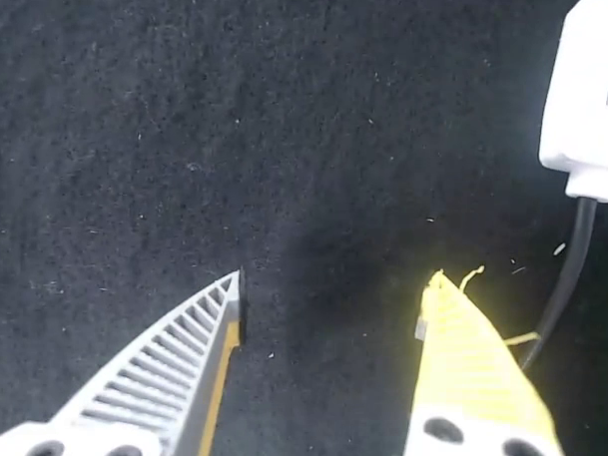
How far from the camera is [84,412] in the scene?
0.256ft

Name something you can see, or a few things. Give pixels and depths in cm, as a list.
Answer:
- white block [582,89]: 12.1 cm

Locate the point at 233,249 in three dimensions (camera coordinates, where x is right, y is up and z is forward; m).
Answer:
(-0.023, -0.007, 0.145)

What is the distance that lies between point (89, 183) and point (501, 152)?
13.0 cm

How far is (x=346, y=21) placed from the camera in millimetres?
140

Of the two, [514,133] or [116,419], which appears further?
[514,133]

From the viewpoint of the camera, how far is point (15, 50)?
0.486 feet

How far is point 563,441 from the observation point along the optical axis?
0.139 meters

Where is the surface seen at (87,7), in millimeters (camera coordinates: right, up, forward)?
(-71, 72, 146)

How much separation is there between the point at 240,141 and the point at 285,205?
25mm

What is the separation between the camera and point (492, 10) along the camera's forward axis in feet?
0.450

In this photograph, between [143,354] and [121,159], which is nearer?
[143,354]

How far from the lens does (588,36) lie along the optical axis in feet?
0.390

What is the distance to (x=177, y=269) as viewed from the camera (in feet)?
0.478

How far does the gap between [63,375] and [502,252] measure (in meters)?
0.146

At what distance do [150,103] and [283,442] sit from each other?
11.6 centimetres

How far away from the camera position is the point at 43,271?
0.149 meters
